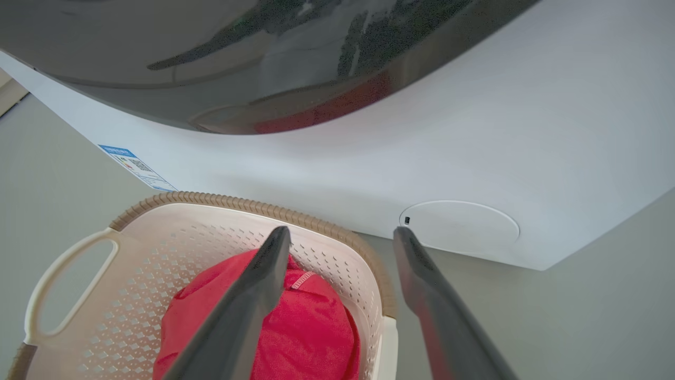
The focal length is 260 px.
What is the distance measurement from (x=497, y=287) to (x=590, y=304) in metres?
0.102

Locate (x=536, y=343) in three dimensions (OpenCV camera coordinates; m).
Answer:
(0.221, 0.149, 0.279)

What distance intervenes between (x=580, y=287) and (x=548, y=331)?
61mm

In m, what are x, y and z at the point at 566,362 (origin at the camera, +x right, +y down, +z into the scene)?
(0.250, 0.167, 0.270)

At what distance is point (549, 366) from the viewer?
0.273m

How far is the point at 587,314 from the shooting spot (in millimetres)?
277

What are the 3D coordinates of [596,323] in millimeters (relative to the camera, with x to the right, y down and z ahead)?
(289, 127, 274)

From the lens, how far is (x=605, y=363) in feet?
0.860

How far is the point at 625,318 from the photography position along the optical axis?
275mm

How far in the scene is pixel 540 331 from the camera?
28.2 cm

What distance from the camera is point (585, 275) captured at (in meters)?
0.280

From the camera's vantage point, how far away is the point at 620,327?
0.272m

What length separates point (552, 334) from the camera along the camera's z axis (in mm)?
279
